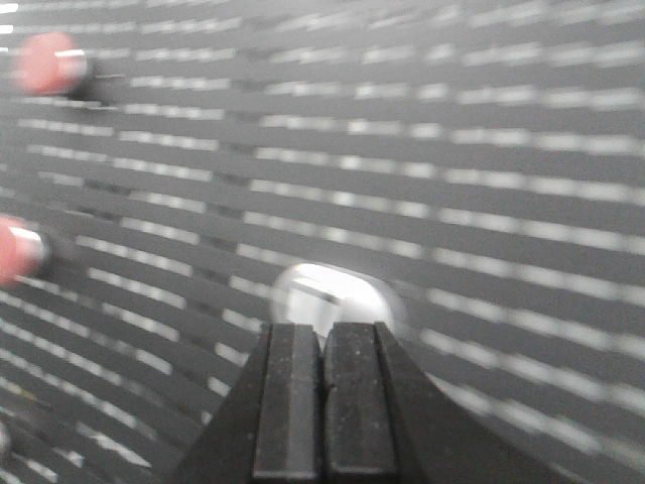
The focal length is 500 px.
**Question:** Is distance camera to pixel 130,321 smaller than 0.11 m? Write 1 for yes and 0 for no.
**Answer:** 0

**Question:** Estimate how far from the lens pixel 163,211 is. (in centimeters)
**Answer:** 25.0 cm

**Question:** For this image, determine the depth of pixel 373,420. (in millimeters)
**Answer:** 82 mm

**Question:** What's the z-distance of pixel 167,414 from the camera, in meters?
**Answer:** 0.236 m

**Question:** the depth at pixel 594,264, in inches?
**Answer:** 6.3 in

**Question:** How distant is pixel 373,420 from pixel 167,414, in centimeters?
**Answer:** 18.4 cm

